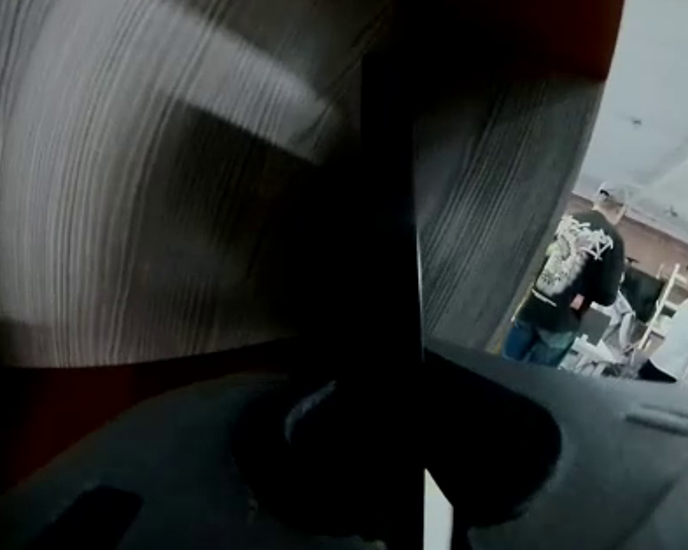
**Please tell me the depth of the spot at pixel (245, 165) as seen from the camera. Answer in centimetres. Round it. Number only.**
12

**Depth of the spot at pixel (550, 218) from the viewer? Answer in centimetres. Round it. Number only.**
11

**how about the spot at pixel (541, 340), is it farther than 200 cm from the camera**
no

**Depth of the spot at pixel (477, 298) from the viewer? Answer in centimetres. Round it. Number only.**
14

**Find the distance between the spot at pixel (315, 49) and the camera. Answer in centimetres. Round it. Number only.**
11

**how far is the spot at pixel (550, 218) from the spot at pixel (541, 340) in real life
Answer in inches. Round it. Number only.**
56

